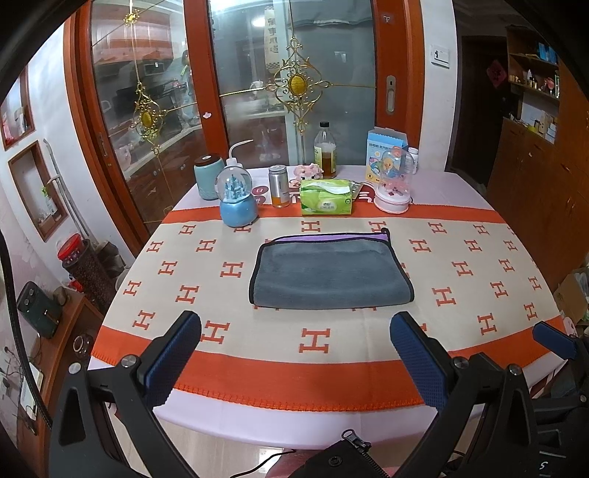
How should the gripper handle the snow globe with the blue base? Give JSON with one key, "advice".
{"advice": "Grip it gently around the base, keep it upright, and avoid squeezing the clear dome."}
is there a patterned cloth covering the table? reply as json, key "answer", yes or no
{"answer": "yes"}
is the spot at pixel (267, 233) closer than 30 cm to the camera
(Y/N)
N.
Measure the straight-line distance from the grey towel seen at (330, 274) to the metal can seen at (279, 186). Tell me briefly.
Around 30.2 cm, point to point.
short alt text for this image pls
Robot grippers facing a folded grey cloth on a table
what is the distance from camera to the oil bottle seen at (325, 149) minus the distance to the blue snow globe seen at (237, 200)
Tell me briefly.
The oil bottle seen at (325, 149) is 14.8 cm farther back.
